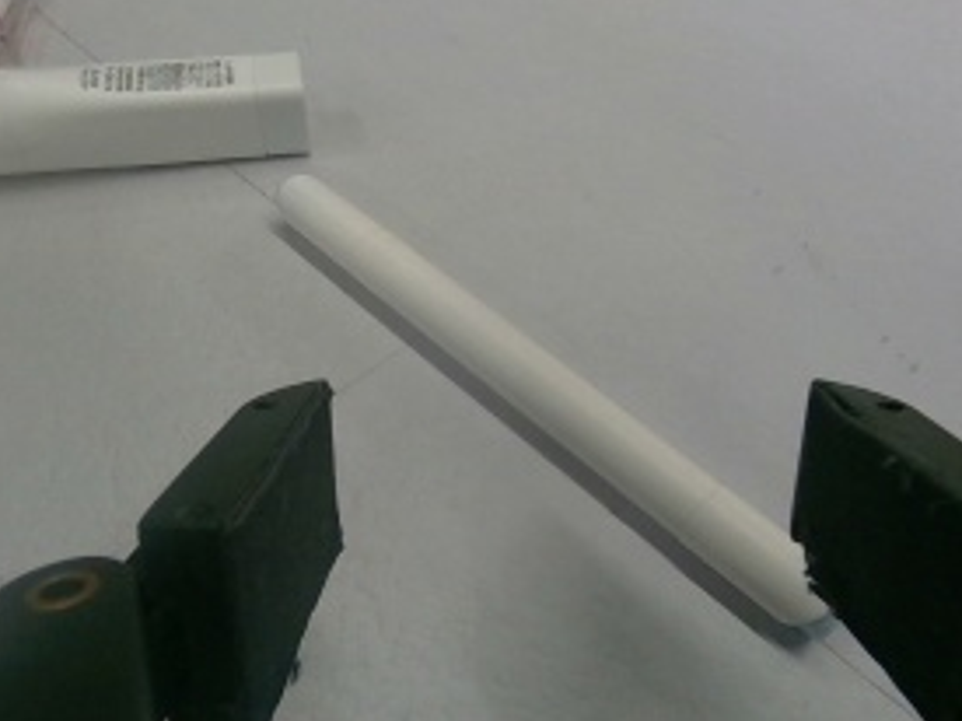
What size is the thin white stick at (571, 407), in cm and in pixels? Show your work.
Actual size ≈ 14.3 cm
Opposite edges: (291, 181), (825, 611)
Size in the image = √((825 - 291)² + (611 - 181)²) = 686 px
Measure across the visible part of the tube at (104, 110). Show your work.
Actual size ≈ 2.3 cm
Opposite edges: (102, 65), (107, 167)
Size in the image = √((107 - 102)² + (167 - 65)²) = 102 px
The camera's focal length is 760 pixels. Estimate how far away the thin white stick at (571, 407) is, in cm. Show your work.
Distance = focal length × actual size / size in the image = 760 × 14.3 / 686 = 15.8 cm
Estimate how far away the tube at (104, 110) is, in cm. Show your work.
Distance = focal length × actual size / size in the image = 760 × 2.3 / 102 = 17.1 cm
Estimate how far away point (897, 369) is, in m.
0.17
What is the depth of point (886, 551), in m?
0.08
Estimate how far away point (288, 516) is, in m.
0.08
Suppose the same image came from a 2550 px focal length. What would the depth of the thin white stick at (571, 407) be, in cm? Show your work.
Distance = focal length × actual size / size in the image = 2550 × 14.3 / 686 = 53.2 cm
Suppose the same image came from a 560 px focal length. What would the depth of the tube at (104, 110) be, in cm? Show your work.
Distance = focal length × actual size / size in the image = 560 × 2.3 / 102 = 12.6 cm
